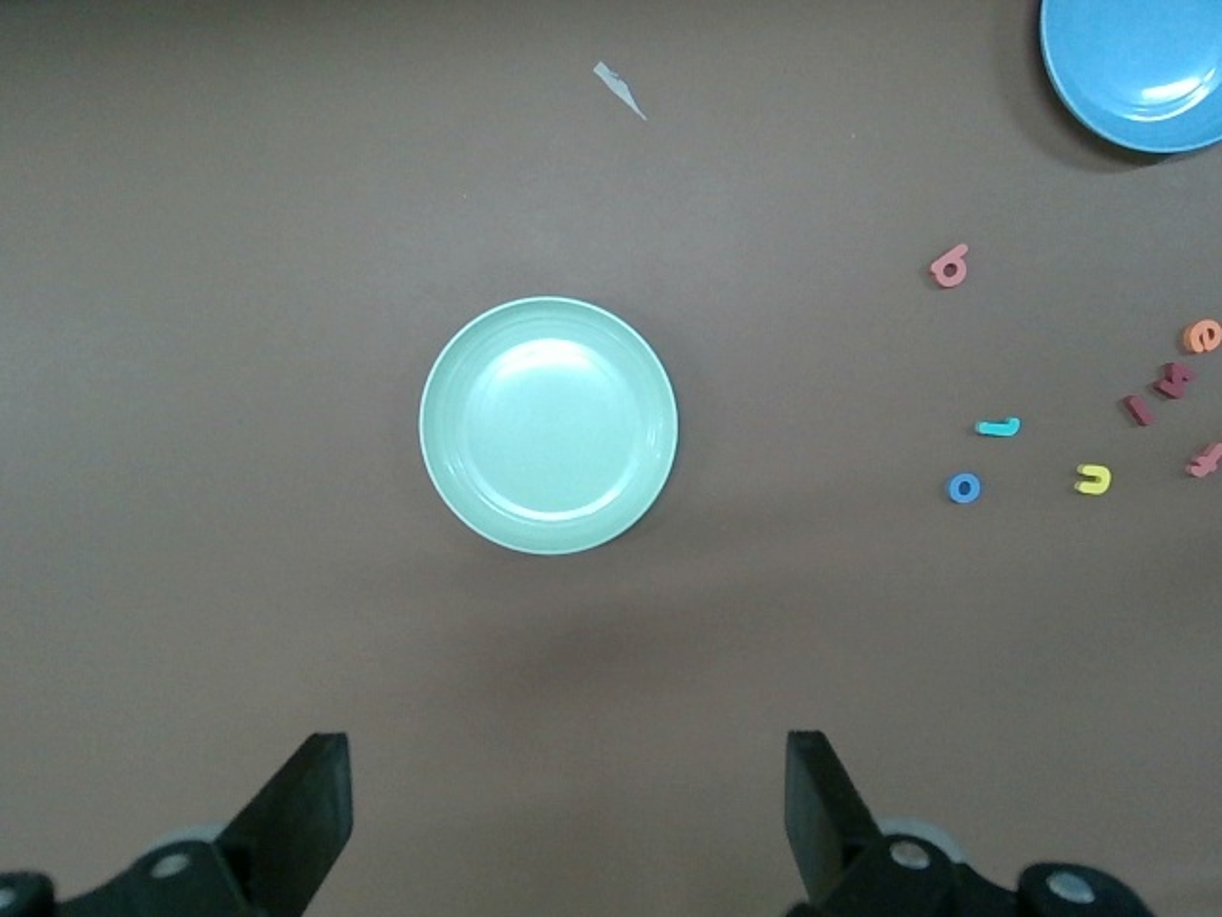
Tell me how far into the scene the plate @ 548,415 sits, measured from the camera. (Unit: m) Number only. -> 0.586
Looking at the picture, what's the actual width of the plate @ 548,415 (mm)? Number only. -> 196
